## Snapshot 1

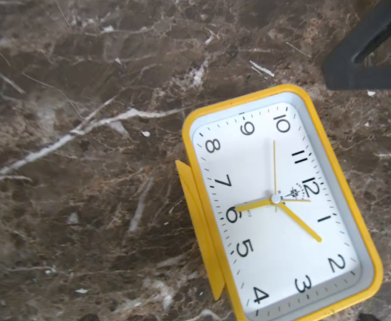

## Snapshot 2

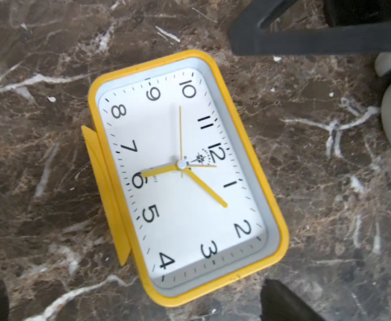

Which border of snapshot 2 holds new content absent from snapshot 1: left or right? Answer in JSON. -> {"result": "right"}
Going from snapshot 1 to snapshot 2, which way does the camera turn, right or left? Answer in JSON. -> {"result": "right"}
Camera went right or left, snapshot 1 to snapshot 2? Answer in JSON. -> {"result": "right"}
